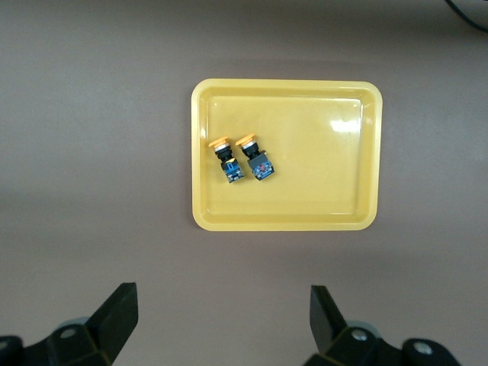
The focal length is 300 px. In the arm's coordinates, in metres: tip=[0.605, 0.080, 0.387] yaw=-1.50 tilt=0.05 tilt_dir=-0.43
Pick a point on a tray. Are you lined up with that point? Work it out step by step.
Tray: pixel (320, 221)
Spot straight below the gripper: (233, 201)
Error right in the picture ≈ 0.159 m
Error up in the picture ≈ -0.037 m
Picture right, in the arm's axes = (cos(yaw), sin(yaw)) = (cos(-1.50), sin(-1.50)) = (0.071, -0.997)
Picture up, in the arm's axes = (-sin(yaw), cos(yaw)) = (0.997, 0.071)
Move = error right × picture right + error up × picture up = 0.159 × (0.071, -0.997) + (-0.037) × (0.997, 0.071) = (-0.026, -0.161) m
Target = tip + move = (0.605, 0.080) + (-0.026, -0.161) = (0.579, -0.081) m
Distance to move = √((-0.026)² + (-0.161)²) = 0.163 m
Lined up (within 0.02 m)? 0.163 ≥ 0.02, so no
